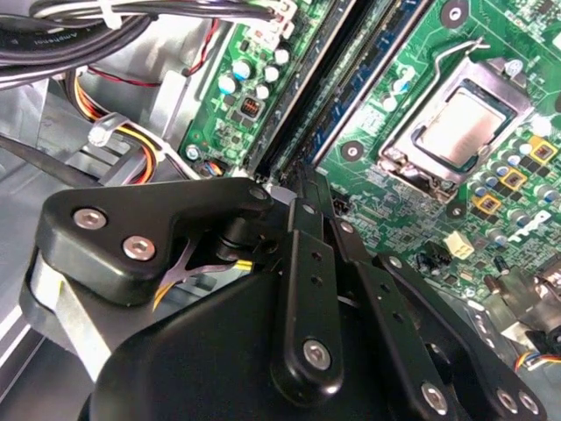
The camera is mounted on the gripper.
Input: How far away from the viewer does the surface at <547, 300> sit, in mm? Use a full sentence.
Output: The camera sees the surface at <547, 300> at a depth of 212 mm.
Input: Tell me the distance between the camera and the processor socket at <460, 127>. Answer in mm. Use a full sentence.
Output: Judging by eye, the processor socket at <460, 127> is 170 mm from the camera.
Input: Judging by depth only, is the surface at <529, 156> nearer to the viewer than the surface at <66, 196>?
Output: Nope.
